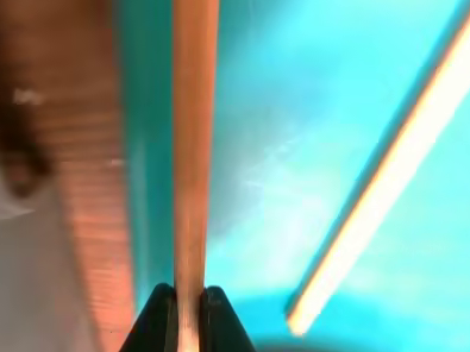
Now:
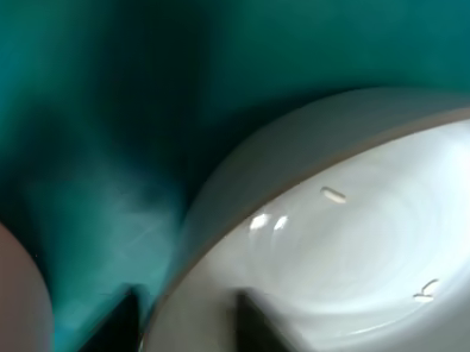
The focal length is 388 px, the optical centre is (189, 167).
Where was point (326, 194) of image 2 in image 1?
out of view
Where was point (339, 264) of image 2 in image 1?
out of view
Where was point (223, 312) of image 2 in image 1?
out of view
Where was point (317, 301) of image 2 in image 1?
out of view
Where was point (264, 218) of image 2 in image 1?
out of view
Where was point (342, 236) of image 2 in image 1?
out of view
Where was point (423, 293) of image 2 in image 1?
out of view
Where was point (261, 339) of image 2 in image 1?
on the gripper
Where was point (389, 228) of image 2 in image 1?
out of view
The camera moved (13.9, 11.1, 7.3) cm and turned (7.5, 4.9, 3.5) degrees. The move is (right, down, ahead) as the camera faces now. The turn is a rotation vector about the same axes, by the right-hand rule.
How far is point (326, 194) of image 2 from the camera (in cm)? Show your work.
Match in image 1: out of view, so can't triangulate
Estimated depth ≈ 10.5 cm
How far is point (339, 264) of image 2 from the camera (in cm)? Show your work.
Match in image 1: out of view, so can't triangulate
Estimated depth ≈ 12.0 cm
